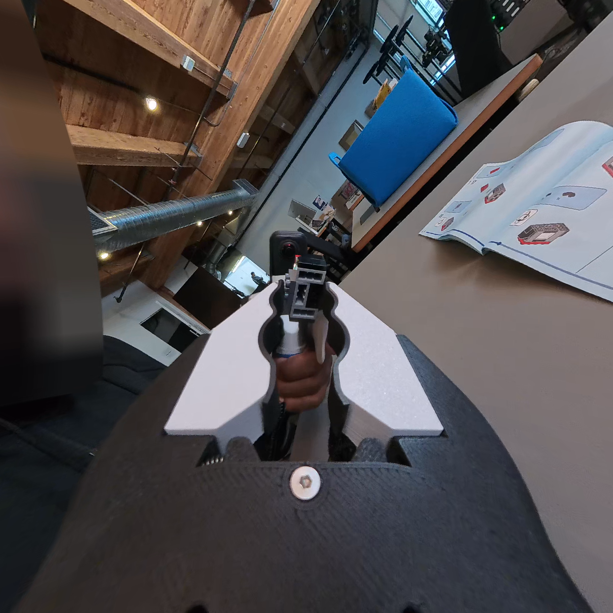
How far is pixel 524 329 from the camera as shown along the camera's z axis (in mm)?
166

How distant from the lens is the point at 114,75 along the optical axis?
2.658 metres

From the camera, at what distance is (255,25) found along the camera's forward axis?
3.592m

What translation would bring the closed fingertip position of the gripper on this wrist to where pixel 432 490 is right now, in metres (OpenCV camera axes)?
(0.026, 0.051, -0.103)

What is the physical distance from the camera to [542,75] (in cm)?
253.8

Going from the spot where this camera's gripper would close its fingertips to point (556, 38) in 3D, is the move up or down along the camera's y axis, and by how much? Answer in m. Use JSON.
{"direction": "up", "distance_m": 2.402}

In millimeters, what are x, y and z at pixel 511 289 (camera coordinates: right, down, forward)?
(156, -13, 195)

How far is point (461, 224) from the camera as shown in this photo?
0.272 metres

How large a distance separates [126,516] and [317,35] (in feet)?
22.588

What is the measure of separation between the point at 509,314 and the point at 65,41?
3.660 meters

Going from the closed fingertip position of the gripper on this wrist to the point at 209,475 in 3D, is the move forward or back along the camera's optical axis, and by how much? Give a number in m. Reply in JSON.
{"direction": "back", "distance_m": 0.102}

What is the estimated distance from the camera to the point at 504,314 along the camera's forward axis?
186 millimetres

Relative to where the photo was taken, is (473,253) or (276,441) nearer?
(473,253)

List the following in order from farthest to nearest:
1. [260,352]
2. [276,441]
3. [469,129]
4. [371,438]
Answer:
1. [469,129]
2. [276,441]
3. [260,352]
4. [371,438]

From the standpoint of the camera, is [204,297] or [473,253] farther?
[204,297]

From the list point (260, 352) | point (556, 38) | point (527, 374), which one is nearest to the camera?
point (260, 352)

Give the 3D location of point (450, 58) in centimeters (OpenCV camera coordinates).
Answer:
(241.8, -417.7, 433.3)

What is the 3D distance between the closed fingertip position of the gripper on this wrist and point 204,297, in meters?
2.528

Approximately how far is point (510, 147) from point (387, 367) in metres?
0.445

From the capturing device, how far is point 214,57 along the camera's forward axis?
3.608m

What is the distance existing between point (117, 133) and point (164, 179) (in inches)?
41.93

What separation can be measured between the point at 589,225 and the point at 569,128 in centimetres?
12.6

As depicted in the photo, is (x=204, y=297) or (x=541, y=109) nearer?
(x=541, y=109)

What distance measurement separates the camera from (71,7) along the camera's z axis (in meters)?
2.031

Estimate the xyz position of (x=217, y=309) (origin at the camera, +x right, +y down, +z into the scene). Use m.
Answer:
(-0.849, 0.032, 2.465)

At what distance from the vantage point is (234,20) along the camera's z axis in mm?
3459

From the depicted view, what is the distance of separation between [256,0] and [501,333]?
517.3 centimetres
